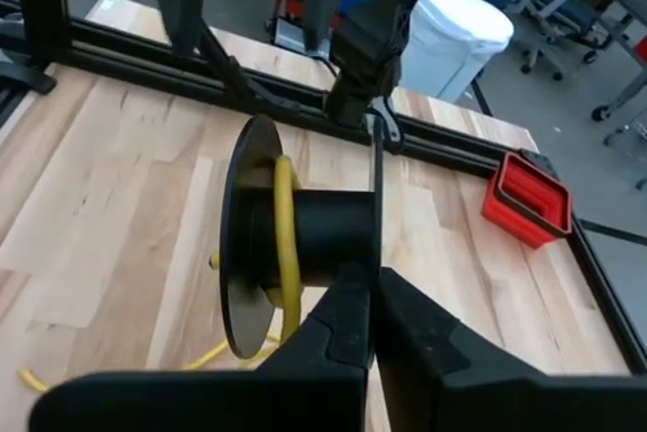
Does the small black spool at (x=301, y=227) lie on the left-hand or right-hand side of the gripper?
left
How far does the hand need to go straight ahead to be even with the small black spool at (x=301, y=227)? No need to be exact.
roughly 1 cm
